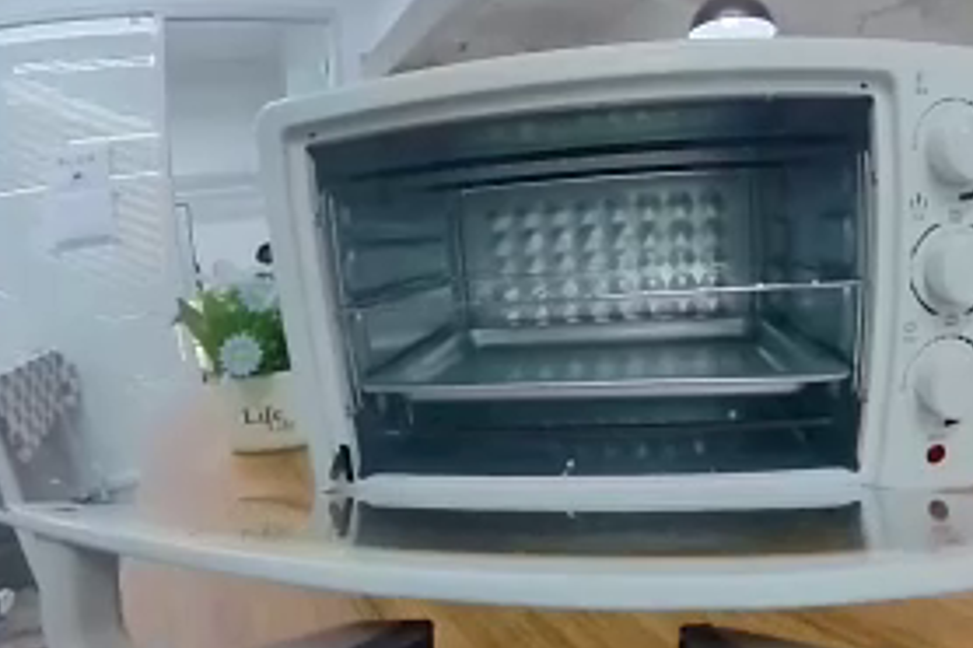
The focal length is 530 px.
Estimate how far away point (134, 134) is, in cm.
219.5
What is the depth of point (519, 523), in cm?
30.5
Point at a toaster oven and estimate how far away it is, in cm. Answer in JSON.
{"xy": [687, 271], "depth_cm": 50.6}
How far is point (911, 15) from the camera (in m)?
4.041
